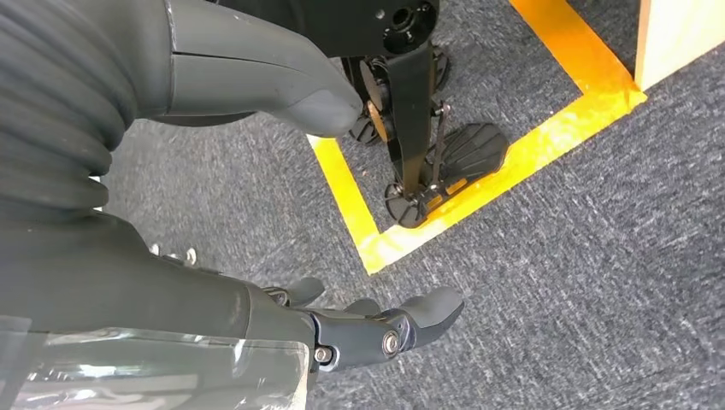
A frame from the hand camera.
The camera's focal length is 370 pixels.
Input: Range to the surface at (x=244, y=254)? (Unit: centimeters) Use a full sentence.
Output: Measured from the camera, the surface at (x=244, y=254) is 92.6 cm away.
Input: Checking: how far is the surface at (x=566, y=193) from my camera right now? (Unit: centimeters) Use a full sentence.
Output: The z-distance from the camera to the surface at (x=566, y=193) is 54.3 cm.
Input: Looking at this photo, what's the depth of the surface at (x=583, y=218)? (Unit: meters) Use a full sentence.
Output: The estimated depth of the surface at (x=583, y=218) from the camera is 0.526 m.
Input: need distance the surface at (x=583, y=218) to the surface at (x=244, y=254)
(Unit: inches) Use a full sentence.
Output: The distance from the surface at (x=583, y=218) to the surface at (x=244, y=254) is 29.0 in.
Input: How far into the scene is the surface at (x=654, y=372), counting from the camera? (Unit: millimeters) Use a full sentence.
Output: The range from the camera to the surface at (x=654, y=372) is 460 mm.
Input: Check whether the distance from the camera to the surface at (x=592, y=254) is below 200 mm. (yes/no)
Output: No.
